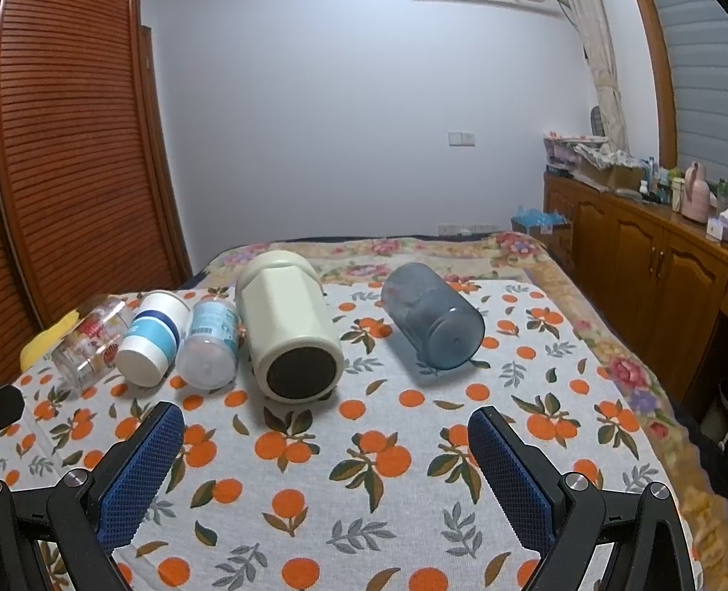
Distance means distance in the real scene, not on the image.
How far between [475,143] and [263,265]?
2.096 metres

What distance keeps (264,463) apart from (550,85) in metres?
2.564

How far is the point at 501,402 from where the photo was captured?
0.841 ft

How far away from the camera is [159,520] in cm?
15.9

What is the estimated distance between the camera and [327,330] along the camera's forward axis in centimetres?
25.9

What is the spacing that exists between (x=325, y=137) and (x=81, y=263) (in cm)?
163.5

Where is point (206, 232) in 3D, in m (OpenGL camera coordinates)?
(-1.133, 0.469, -2.281)

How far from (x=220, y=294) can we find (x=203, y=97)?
6.886 feet

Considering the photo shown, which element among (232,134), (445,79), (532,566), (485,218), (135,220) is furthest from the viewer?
(485,218)

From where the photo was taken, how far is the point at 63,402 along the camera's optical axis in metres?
0.249

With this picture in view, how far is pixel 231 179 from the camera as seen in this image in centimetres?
211.1

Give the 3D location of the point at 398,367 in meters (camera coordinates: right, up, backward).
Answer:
(0.032, -0.065, -0.308)

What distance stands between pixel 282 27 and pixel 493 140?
1528 millimetres

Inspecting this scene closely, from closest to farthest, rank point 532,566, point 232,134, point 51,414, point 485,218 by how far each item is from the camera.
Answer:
1. point 532,566
2. point 51,414
3. point 232,134
4. point 485,218

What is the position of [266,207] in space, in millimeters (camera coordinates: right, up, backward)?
(-647, 598, -2206)

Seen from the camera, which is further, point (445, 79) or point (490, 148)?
point (490, 148)

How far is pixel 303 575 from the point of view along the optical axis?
0.459 ft

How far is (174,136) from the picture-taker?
195.2 cm

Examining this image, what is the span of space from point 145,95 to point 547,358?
5.088 ft

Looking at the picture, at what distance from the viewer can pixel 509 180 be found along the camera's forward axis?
207.9 cm

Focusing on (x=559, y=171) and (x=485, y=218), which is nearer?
(x=559, y=171)

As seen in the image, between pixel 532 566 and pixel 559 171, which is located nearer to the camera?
pixel 532 566

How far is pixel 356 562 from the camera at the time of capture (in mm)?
148
